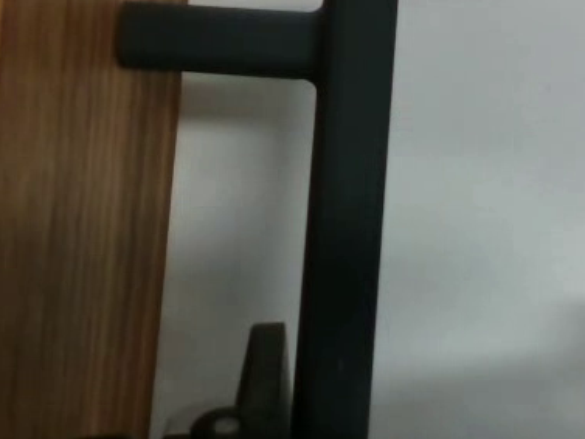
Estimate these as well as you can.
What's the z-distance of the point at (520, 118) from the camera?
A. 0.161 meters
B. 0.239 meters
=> B
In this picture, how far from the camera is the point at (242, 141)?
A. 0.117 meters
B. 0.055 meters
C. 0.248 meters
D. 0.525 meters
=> C
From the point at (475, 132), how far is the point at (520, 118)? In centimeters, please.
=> 1.2 centimeters
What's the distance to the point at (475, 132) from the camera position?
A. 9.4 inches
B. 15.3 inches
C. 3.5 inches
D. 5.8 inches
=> A
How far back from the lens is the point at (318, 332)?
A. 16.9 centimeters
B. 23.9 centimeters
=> A
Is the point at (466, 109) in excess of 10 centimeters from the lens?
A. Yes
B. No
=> A
